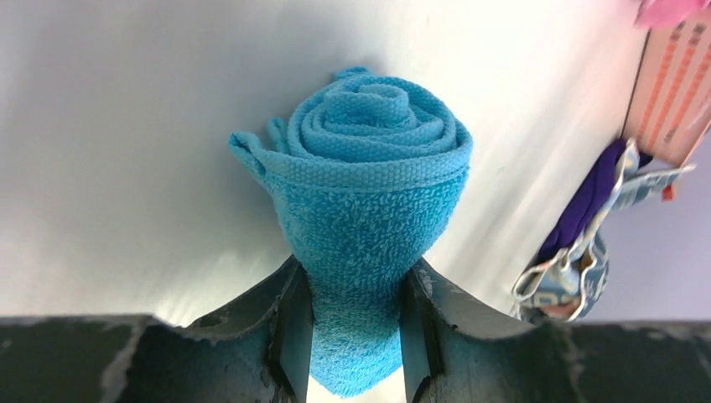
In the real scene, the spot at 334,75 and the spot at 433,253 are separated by 6.9 inches, point to point.
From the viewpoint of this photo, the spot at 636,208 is 26.8 inches away.
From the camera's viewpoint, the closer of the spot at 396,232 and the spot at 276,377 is the spot at 276,377.
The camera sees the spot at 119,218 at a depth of 3.9 inches.
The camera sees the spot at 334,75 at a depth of 4.9 inches.
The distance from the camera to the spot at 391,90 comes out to 4.2 inches.
